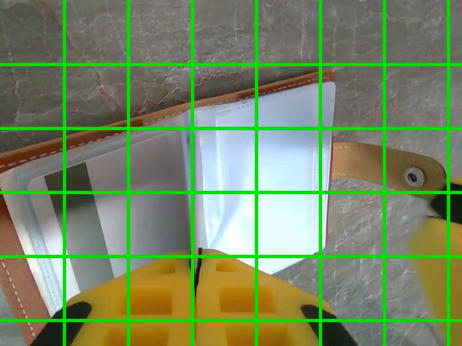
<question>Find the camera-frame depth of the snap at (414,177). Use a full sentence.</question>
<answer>In this image, the depth of the snap at (414,177) is roughly 5.7 in.</answer>
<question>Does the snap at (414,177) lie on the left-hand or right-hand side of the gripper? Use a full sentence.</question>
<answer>Relative to the gripper, the snap at (414,177) is on the right.</answer>
